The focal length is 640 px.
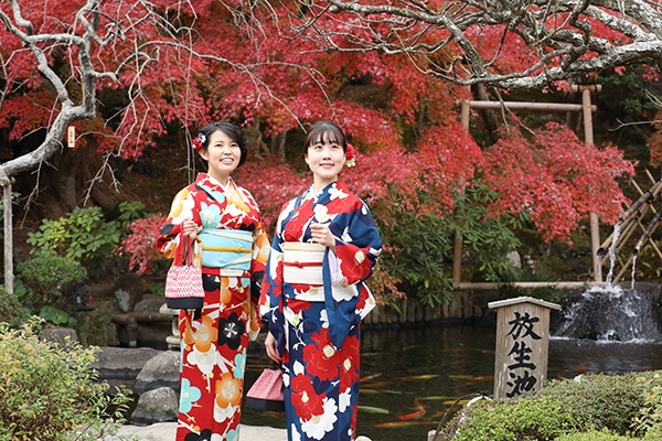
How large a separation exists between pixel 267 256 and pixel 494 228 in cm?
792

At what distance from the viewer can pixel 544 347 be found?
170 inches

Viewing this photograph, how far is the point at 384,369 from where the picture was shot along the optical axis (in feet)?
26.2

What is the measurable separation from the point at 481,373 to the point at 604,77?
979 centimetres

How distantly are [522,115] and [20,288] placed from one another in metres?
12.8

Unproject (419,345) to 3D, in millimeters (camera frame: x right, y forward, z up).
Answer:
(1307, 9461, -1843)

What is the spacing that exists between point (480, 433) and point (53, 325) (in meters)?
6.09

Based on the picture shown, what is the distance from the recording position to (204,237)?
11.8ft

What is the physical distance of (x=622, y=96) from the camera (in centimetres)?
1533

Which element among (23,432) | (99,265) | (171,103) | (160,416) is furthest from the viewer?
(99,265)

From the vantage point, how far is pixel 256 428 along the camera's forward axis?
4.80 metres

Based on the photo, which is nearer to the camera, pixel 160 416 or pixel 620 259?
pixel 160 416

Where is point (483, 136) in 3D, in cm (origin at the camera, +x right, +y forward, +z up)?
(365, 1535, 202)

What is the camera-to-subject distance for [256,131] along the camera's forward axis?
364 inches

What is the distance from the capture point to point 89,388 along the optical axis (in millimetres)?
3205

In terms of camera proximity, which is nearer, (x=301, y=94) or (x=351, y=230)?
(x=351, y=230)

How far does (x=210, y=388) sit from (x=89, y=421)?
681 millimetres

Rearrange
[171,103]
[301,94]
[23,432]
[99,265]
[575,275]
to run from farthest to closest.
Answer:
1. [575,275]
2. [99,265]
3. [171,103]
4. [301,94]
5. [23,432]

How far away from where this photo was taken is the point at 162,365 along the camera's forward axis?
6715mm

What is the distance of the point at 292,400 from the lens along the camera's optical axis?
135 inches

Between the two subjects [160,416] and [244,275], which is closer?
[244,275]

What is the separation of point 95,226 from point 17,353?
6.95 m

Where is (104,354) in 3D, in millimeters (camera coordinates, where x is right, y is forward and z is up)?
(-2611, 7402, -1544)
